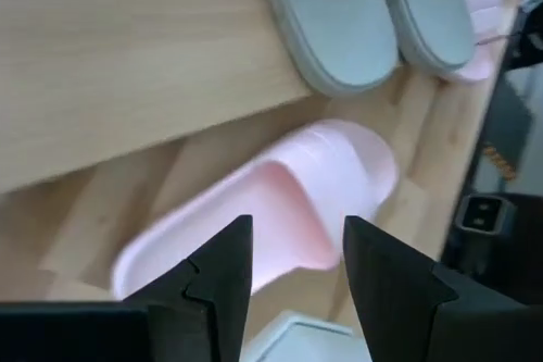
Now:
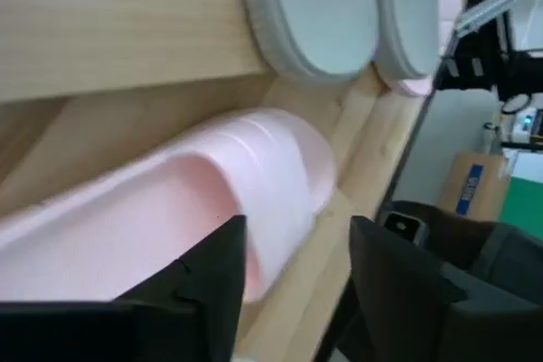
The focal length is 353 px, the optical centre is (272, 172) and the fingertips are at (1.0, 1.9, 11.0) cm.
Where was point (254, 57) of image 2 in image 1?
[301, 84]
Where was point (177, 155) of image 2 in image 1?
[259, 164]
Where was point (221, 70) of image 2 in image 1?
[277, 100]
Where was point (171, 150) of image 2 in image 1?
[255, 160]
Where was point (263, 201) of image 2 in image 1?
[327, 195]
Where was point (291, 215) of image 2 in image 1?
[353, 206]
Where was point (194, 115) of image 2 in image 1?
[273, 132]
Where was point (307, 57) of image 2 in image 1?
[336, 76]
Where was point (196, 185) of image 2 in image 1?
[277, 185]
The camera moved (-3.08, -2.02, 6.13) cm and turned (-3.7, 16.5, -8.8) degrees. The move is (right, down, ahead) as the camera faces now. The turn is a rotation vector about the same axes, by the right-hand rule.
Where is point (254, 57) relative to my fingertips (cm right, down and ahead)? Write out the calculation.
Same point in image 1: (301, 84)
Lens distortion: small
Without the rotation = (301, 84) rotated by (3.7, -16.5, 8.8) degrees = (214, 56)
Parallax in x = 214 - 254 = -40 px
Pixels from centre = 214 - 272 = -58 px
Depth = (focal length · move right - pixels from centre · move ahead) / parallax = (353 · (-3.08) - (-58) · 6.13) / (-40) = (-1087.24 - (-355.54)) / (-40) = -731.7 / (-40) = 18.3 cm
Right of the camera = (x - centre x) · depth / focal length = (254 - 272) · 18.3 / 353 = -0.9 cm
Down from the camera = (y - centre y) · depth / focal length = (57 - 172) · 18.3 / 353 = -6.0 cm
From the fingertips = (right, down, depth) - fingertips = (-0.9, -6.0, 18.3) - (1.0, 1.9, 11.0) = (-1.9, -7.9, 7.3) cm
Would the fingertips close on that exact spot? no
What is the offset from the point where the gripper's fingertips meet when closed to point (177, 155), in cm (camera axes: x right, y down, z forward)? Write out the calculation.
Same point in image 1: (259, 164)
Lens distortion: small
Without the rotation = (259, 164) rotated by (3.7, -16.5, 8.8) degrees = (157, 130)
Parallax in y = 130 - 155 = -25 px
Pixels from centre = 130 - 172 = -42 px
Depth = (focal length · move down - pixels from centre · move ahead) / parallax = (353 · (-2.02) - (-42) · 6.13) / (-25) = (-713.06 - (-257.46)) / (-25) = -455.6 / (-25) = 18.2 cm
Right of the camera = (x - centre x) · depth / focal length = (177 - 272) · 18.2 / 353 = -4.9 cm
Down from the camera = (y - centre y) · depth / focal length = (155 - 172) · 18.2 / 353 = -0.9 cm
From the fingertips = (right, down, depth) - fingertips = (-4.9, -0.9, 18.2) - (1.0, 1.9, 11.0) = (-5.9, -2.8, 7.2) cm
Would the fingertips close on that exact spot? no
